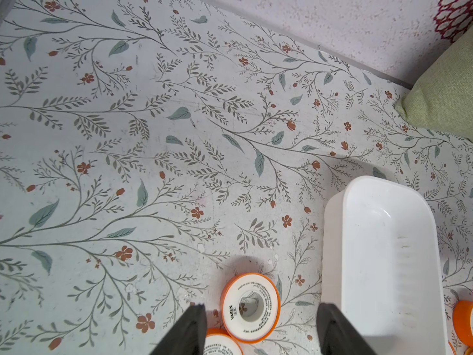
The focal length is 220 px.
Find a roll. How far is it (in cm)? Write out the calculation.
Location: (251, 299)
Edges: (222, 313), (280, 303)
Span in pixels = sqrt((280 - 222)**2 + (313 - 303)**2) = 59 px
Physical span ~ 7.0 cm
Depth = focal length * physical span / span in pixels = 220 * 7.0 / 59 = 26.1 cm
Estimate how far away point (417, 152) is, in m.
0.43
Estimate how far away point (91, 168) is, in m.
0.25
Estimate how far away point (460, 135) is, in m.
0.45
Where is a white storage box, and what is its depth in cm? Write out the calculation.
Location: (383, 282)
Edges: (322, 289), (440, 278)
Span in pixels = sqrt((440 - 322)**2 + (289 - 278)**2) = 119 px
Physical span ~ 17.0 cm
Depth = focal length * physical span / span in pixels = 220 * 17.0 / 119 = 31.4 cm
